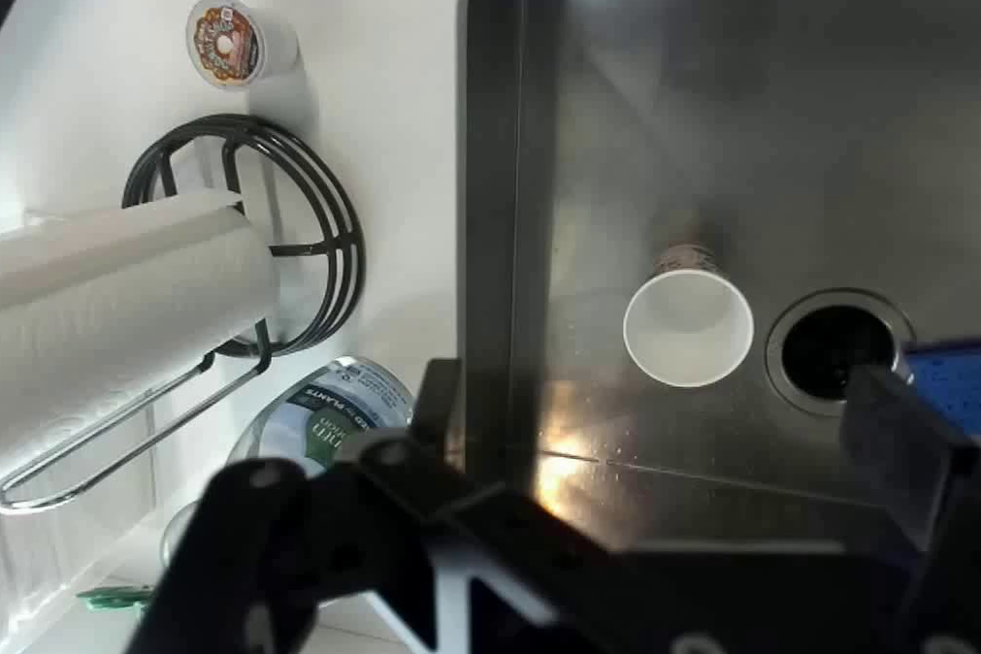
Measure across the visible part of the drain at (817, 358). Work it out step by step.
True size ≈ 11.5 cm
Edges: (773, 384), (899, 311)
Size in the image = √((899 − 773)² + (384 − 311)²) = 146 px
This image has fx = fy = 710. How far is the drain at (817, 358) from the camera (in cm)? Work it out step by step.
Depth = focal length × true size ÷ size in the image = 710 × 11.5 ÷ 146 = 55.9 cm
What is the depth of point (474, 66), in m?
0.44
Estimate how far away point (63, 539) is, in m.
0.50
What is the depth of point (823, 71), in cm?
52.0
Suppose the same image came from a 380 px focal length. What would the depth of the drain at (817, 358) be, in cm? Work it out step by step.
Depth = focal length × true size ÷ size in the image = 380 × 11.5 ÷ 146 = 29.9 cm
